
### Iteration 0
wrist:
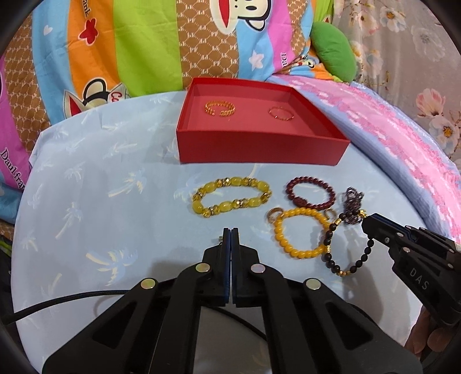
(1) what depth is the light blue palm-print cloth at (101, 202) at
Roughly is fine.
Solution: roughly 7 inches

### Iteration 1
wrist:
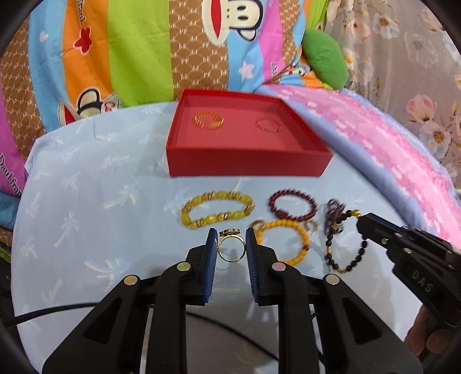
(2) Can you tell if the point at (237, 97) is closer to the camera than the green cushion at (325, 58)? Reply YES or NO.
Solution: YES
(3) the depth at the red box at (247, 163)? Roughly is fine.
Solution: roughly 9 inches
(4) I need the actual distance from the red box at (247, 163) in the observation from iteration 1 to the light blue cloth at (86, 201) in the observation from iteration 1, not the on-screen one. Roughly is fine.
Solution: roughly 9 inches
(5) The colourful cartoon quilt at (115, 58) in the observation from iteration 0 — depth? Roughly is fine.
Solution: roughly 9 inches
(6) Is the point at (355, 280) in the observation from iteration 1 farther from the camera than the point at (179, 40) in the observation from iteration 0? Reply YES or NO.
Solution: NO
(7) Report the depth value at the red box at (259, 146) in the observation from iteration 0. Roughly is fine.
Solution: roughly 8 inches
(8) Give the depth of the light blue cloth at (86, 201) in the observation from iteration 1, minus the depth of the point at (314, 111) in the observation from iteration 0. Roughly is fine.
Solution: -4 inches
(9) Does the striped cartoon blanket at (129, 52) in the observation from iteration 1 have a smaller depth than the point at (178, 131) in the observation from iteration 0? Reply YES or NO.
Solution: NO
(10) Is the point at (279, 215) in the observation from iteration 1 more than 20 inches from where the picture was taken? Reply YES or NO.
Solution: NO
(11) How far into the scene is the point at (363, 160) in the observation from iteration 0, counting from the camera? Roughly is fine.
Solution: roughly 11 inches
